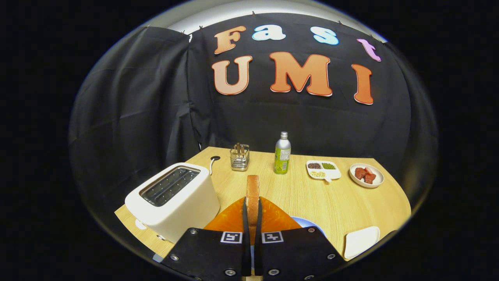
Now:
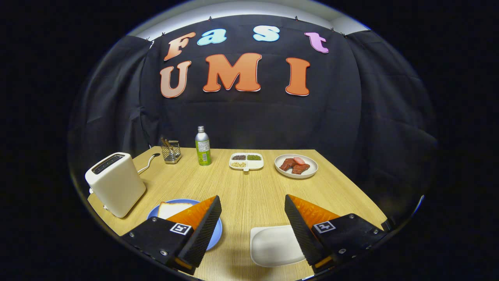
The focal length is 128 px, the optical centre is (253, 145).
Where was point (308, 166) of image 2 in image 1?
[375, 176]
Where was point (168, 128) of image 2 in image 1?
[223, 127]
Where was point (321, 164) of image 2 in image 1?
[384, 175]
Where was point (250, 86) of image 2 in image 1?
[322, 90]
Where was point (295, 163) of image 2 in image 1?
[366, 173]
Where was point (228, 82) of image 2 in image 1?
[299, 84]
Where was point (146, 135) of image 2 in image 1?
[197, 134]
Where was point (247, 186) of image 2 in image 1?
[332, 197]
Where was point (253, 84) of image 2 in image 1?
[325, 88]
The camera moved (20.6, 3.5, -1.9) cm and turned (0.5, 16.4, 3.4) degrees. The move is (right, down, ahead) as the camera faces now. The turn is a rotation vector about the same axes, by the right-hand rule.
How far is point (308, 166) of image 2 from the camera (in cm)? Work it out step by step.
Match in image 1: (375, 176)
Lens distortion: too large to triangulate
Depth ≈ 54.1 cm
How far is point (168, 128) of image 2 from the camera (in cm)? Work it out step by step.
Match in image 1: (223, 127)
Lens distortion: too large to triangulate
Depth ≈ 86.1 cm
